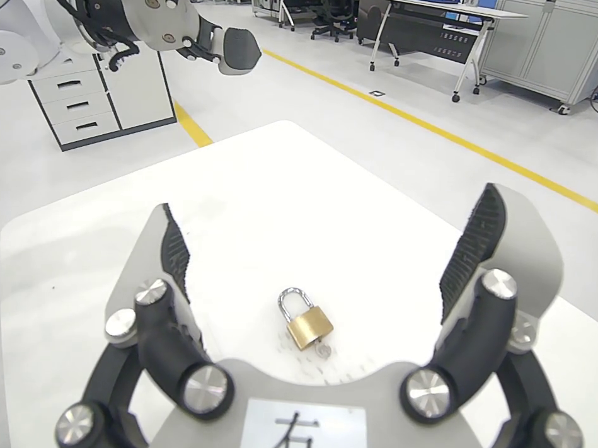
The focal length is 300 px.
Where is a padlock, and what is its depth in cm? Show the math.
Pixel: (310, 326)
Edge pixels: (288, 323), (316, 306)
Apparent size = sqrt((316 - 288)^2 + (323 - 306)^2) = 33 px
Actual size ≈ 3.9 cm
Depth = focal length * actual size / apparent size = 300 * 3.9 / 33 = 35.5 cm
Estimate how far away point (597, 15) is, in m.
2.10
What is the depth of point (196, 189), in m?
0.55
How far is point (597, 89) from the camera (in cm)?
269.1
